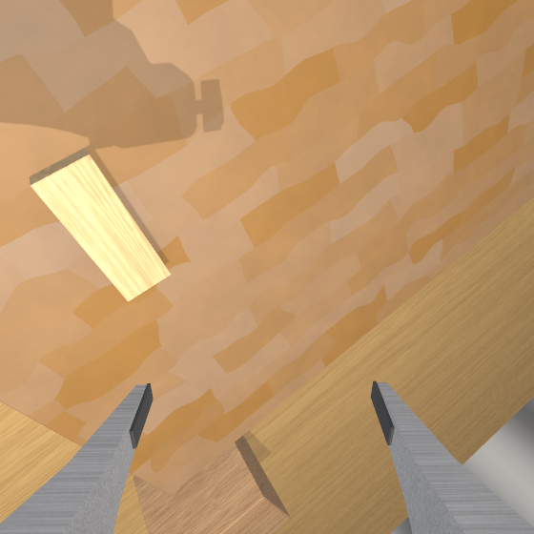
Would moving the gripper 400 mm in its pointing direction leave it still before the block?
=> no
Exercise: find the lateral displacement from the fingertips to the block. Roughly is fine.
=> left: 137 mm
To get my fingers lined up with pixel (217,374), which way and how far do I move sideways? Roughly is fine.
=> left: 61 mm
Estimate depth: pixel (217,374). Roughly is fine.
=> 517 mm
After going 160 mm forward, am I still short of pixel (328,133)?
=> yes
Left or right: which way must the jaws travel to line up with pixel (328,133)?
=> right
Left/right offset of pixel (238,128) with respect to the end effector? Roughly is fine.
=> left: 22 mm
